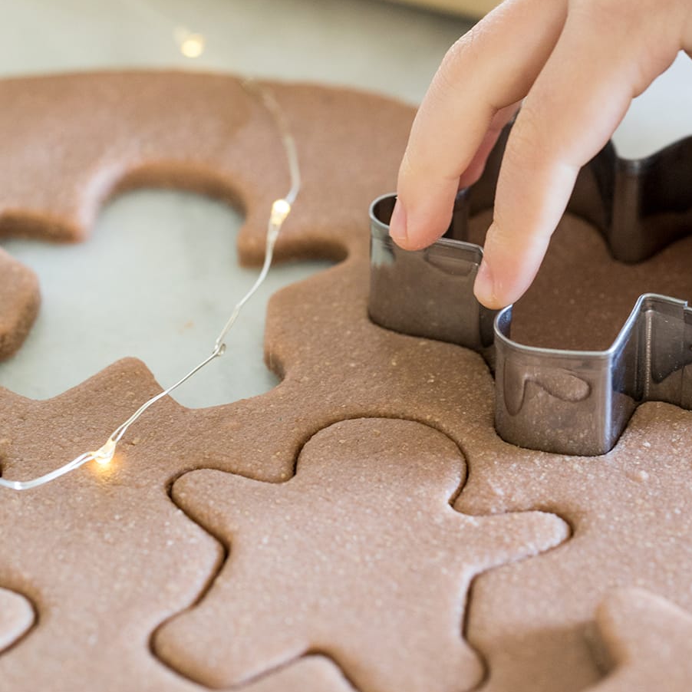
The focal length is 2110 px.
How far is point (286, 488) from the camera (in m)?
0.366
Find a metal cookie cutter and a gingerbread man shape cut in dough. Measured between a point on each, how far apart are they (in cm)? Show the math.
Metal cookie cutter: at (658, 326), depth ≈ 37.1 cm
Gingerbread man shape cut in dough: at (347, 565), depth ≈ 35.2 cm
Difference across the image ≈ 6.7 cm
Depth difference = 37.1 - 35.2 = 1.9 cm
Distance = sqrt(difference across the image^2 + depth difference^2) = sqrt(6.7^2 + 1.9^2) = 7.0 cm
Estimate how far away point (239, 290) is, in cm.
42.4
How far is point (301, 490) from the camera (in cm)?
36.6
